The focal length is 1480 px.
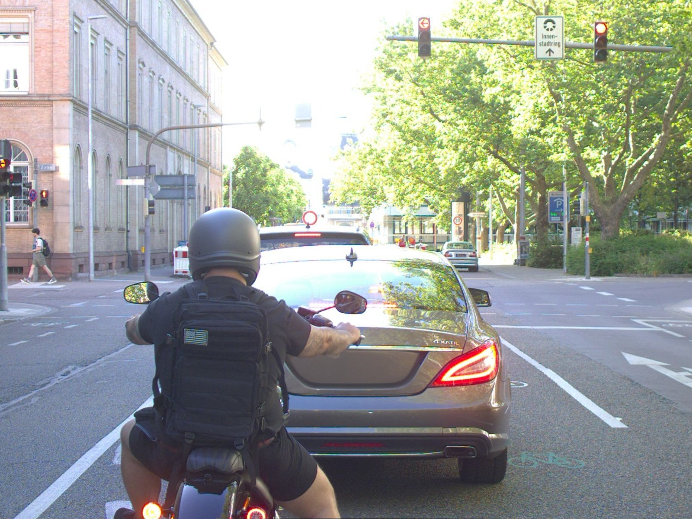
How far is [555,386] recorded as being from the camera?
49.2 ft

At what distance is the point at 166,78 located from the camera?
219ft

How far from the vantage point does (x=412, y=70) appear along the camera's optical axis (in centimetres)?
7396

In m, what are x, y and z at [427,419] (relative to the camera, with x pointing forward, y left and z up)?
(7.90, -0.43, -0.85)

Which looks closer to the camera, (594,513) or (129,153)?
(594,513)

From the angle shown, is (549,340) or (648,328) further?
(648,328)

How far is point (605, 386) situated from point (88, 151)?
36.3m

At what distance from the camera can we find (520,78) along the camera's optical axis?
60.5 metres

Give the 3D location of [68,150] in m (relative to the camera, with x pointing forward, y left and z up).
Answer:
(48.42, 9.04, 3.52)

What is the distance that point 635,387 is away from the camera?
49.4 ft

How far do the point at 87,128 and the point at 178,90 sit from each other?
70.9ft

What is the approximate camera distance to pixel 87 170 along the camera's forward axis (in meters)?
49.1

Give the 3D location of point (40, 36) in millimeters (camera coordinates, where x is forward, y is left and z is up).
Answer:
(48880, 10058, 7280)

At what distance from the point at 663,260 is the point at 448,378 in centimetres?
4668

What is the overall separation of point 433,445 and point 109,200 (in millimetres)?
47082

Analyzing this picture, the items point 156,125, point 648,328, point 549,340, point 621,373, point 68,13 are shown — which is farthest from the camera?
point 156,125

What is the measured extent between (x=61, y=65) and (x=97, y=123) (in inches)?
132

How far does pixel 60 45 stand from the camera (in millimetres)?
48389

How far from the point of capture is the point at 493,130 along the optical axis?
70.2 metres

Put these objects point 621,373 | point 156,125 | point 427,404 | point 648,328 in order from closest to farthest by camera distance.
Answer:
point 427,404 < point 621,373 < point 648,328 < point 156,125

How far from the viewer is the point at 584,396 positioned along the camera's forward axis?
46.1 ft

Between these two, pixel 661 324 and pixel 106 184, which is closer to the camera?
pixel 661 324

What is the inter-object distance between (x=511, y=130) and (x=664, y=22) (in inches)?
854
